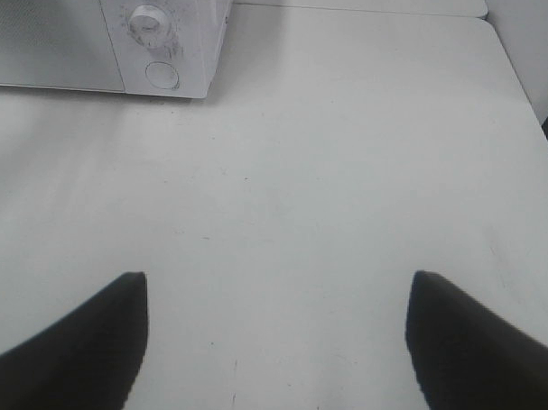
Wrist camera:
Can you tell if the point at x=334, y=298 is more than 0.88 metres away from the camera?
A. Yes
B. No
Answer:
B.
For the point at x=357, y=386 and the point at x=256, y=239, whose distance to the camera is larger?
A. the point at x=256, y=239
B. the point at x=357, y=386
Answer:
A.
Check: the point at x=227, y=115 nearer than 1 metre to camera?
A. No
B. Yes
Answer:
B.
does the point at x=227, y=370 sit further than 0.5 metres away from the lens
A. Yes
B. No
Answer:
B.
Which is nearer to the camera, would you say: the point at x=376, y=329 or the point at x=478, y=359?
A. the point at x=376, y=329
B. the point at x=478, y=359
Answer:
B.
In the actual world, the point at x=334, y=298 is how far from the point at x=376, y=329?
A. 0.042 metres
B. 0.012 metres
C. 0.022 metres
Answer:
A.
